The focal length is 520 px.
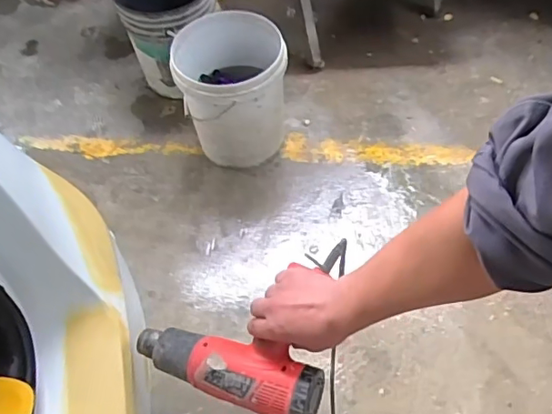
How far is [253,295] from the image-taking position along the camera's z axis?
56.88 inches

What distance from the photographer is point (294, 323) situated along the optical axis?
56.9 cm

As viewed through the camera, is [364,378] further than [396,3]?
No

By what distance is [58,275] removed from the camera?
70.5 centimetres

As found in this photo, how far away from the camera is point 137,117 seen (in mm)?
1881

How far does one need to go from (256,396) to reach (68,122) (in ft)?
5.013

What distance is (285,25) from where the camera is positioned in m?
2.180

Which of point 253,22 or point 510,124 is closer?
point 510,124

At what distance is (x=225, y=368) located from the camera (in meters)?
0.629

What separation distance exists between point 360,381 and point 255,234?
0.518m

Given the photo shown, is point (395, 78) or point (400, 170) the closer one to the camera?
point (400, 170)

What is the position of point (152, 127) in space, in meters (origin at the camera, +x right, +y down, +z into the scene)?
(-0.434, -0.278, 1.855)

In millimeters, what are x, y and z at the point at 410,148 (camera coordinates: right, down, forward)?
(437, -189, 1695)

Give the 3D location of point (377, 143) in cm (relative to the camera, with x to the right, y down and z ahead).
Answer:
(33.5, -20.9, 171.8)

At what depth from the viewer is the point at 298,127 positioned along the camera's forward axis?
5.789 ft

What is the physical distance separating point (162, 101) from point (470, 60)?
3.768 ft

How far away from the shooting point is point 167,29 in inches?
64.86

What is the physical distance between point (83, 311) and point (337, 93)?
4.435 ft

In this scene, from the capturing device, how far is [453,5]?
2.032 m

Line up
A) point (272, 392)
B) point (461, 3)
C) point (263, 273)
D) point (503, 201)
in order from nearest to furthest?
point (503, 201) < point (272, 392) < point (263, 273) < point (461, 3)

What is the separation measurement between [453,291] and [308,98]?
1500mm

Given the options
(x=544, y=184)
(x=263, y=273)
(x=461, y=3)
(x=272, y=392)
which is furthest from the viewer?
(x=461, y=3)

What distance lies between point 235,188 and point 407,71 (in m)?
0.793
